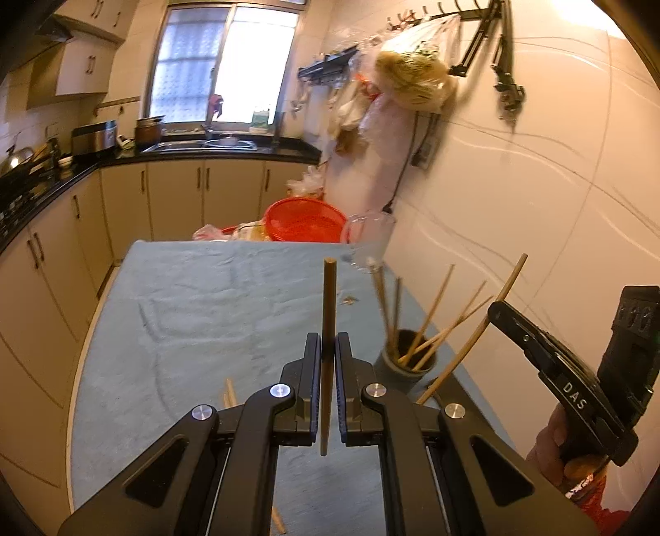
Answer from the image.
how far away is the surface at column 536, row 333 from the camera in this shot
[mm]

128 mm

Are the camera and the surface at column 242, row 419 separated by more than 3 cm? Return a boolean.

True

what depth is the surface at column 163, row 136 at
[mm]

1393 mm

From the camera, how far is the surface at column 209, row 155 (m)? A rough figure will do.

1.23 m

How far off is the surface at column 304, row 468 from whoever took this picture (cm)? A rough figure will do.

25 cm

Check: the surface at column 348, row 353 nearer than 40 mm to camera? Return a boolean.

False

